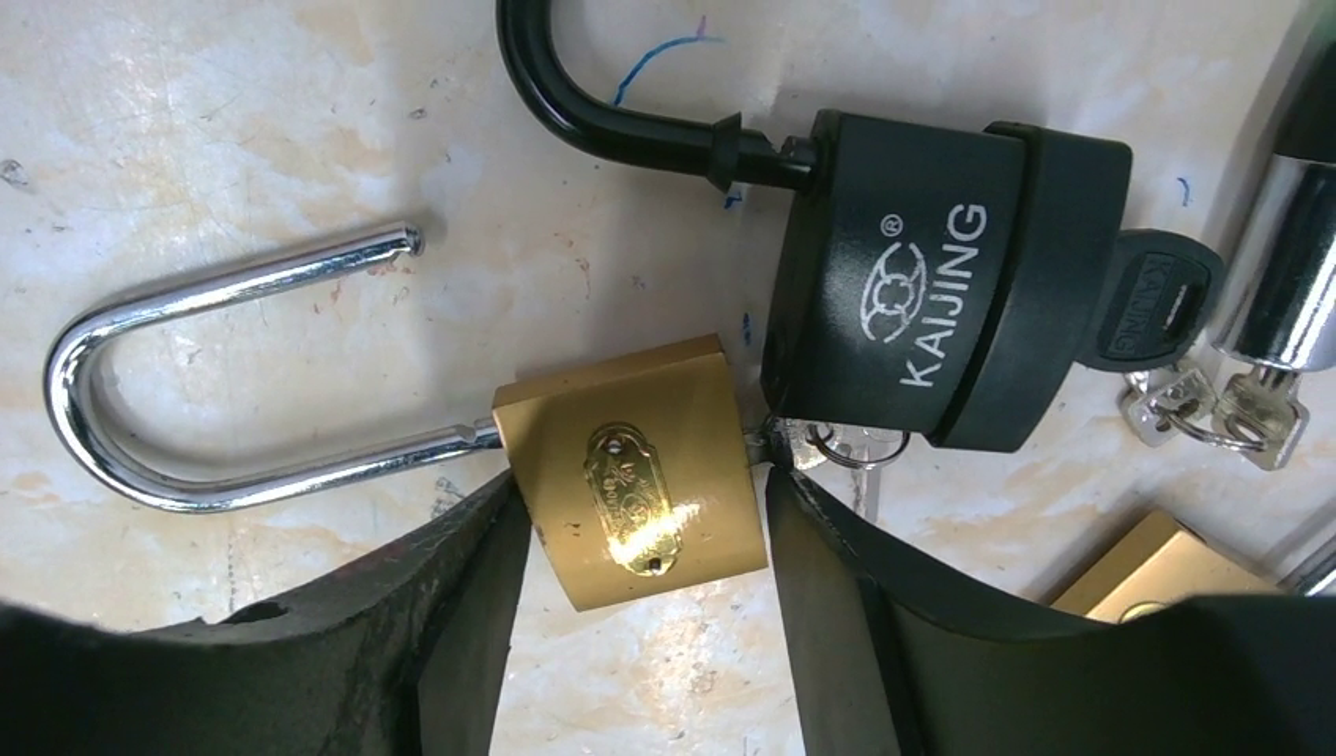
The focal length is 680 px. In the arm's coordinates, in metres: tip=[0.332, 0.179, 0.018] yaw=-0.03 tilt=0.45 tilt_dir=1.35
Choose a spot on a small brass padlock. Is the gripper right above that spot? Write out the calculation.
Small brass padlock: pixel (619, 426)
Spot straight below the gripper: (650, 476)
Gap right in the image ≈ -0.007 m
Gap up in the image ≈ 0.020 m
Image right, in the arm's axes = (cos(yaw), sin(yaw)) = (cos(-0.03), sin(-0.03)) = (1.000, -0.030)
Image up, in the arm's axes = (-sin(yaw), cos(yaw)) = (0.030, 1.000)
Move = gap right × image right + gap up × image up = -0.007 × (1.000, -0.030) + 0.020 × (0.030, 1.000) = (-0.006, 0.020) m
New position = tip + move = (0.332, 0.179) + (-0.006, 0.020) = (0.326, 0.199) m
Length of the move = √((-0.006)² + 0.020²) = 0.021 m
Lined up (within 0.02 m)? 0.021 ≥ 0.02, so no
